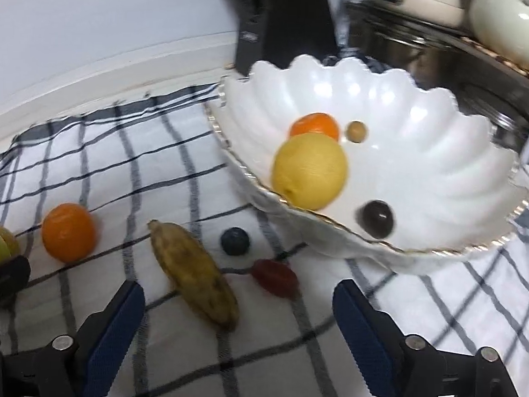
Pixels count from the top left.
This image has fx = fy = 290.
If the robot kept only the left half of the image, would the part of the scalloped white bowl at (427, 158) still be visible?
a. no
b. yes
a

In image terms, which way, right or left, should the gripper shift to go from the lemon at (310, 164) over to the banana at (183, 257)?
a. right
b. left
b

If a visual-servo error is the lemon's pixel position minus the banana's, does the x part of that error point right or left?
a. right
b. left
a

